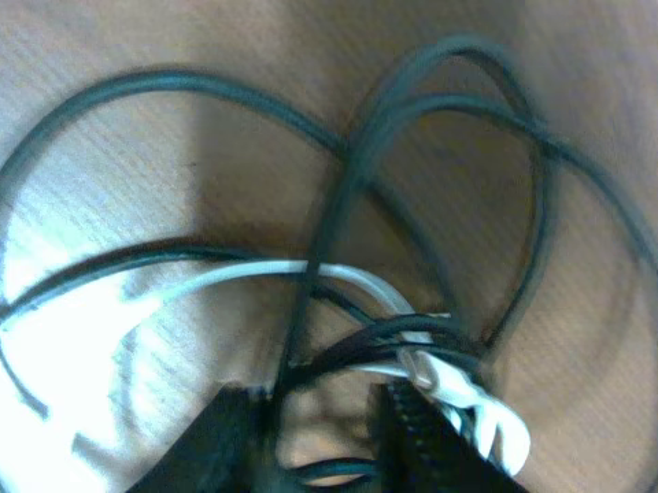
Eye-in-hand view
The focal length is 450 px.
Operator: How far is pixel (650, 200) from where the picture was taken? Use millimeters. Digits only.
Robot: 166
Operator: What's nearer the camera in this picture, pixel (77, 34) or pixel (411, 166)?
Robot: pixel (77, 34)
Operator: Estimate depth: pixel (337, 43). Use millimeters. Digits only.
Robot: 119
Operator: Camera distance of pixel (627, 230)? Use millimeters. Digits only.
Robot: 166
Operator: Where along the depth axis is pixel (634, 91), counting from the camera? Use millimeters. Digits only.
Robot: 153
Operator: Not the pixel distance, the real one: how far is pixel (77, 34) from pixel (263, 201)? Use millimeters. Digits only.
Robot: 59
Operator: Find the distance between pixel (263, 201) and the camera. Use millimeters. Digits only.
Robot: 122
Operator: How far are pixel (337, 43) and pixel (627, 230) from each other? Use millimeters. Digits only.
Robot: 126
